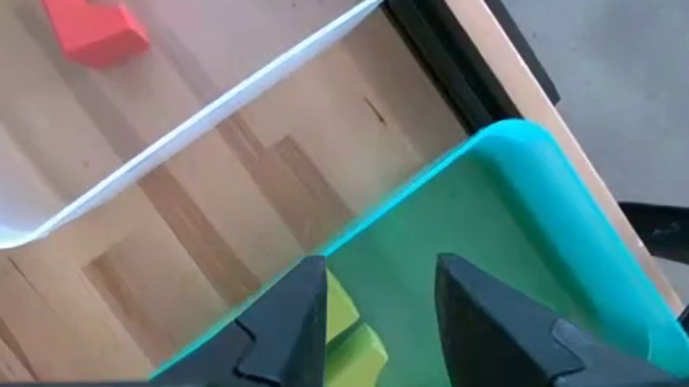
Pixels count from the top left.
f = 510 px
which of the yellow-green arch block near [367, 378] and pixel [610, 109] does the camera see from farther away pixel [610, 109]
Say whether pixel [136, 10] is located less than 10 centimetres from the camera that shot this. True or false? false
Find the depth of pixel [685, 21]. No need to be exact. 119 centimetres
